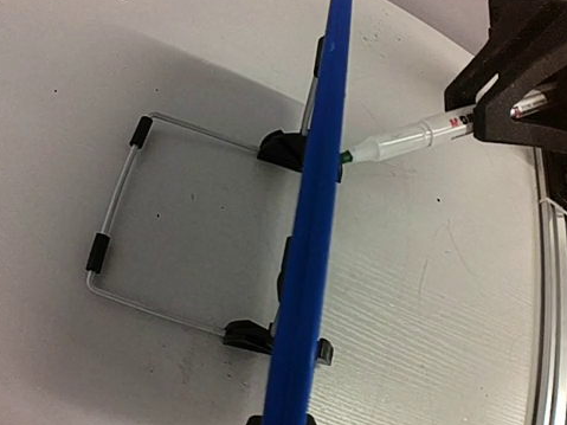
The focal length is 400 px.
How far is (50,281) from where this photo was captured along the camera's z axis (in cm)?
23.9

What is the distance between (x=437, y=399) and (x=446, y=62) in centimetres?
46.7

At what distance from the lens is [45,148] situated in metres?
0.281

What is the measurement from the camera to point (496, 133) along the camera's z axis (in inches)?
5.11

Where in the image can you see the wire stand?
(97,253)

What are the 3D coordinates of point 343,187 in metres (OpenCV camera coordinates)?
(0.054, -0.022, 0.356)

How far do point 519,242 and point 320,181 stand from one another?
0.433 metres

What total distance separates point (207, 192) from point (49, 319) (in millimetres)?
152

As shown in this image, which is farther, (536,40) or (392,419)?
(392,419)

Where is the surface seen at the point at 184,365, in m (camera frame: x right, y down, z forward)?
(-0.065, 0.099, 0.244)

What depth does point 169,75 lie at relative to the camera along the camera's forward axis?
1.165 ft

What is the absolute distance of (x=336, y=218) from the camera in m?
0.338

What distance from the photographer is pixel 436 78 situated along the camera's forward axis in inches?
19.76

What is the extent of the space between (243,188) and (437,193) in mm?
204

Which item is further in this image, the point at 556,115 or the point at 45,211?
the point at 45,211

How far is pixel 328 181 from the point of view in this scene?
0.218ft

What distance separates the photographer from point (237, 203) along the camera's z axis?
31.4cm

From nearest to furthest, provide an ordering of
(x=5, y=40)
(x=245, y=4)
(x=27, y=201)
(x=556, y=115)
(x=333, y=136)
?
(x=333, y=136)
(x=556, y=115)
(x=27, y=201)
(x=5, y=40)
(x=245, y=4)
